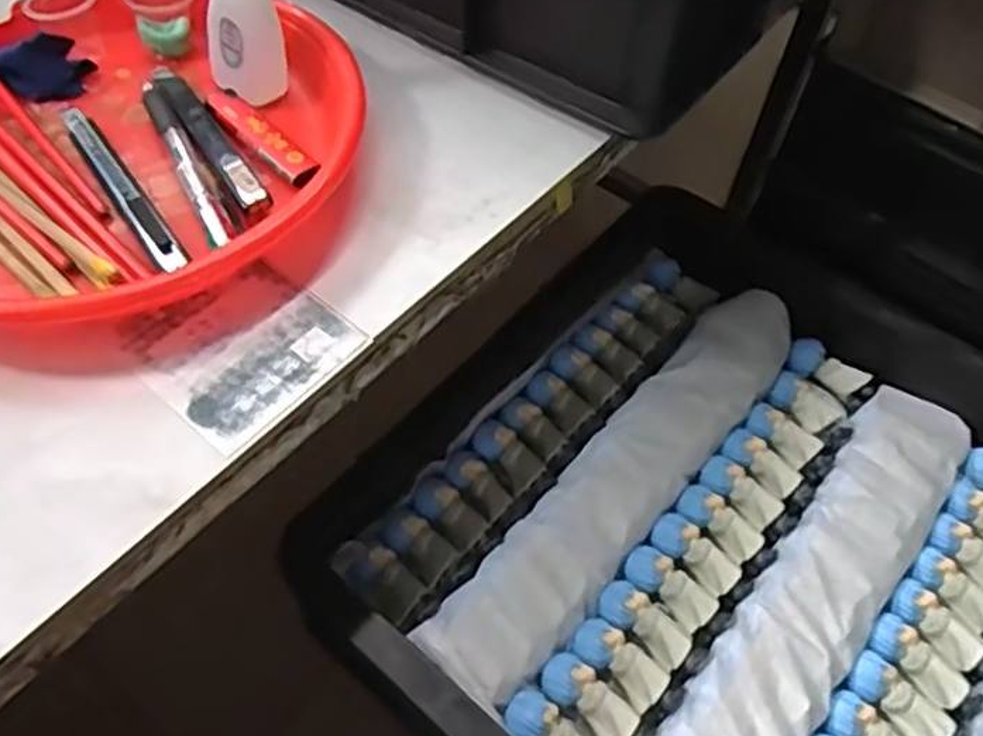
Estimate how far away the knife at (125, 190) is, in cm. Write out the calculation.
Edge pixels: (66, 108), (178, 269)
Real size across the view: about 9.7 cm
Size in pixels = sqrt((178 - 66)^2 + (269 - 108)^2) = 196 px
Focal length: about 830 px
Distance = focal length * real size / size in pixels = 830 * 9.7 / 196 = 41.1 cm
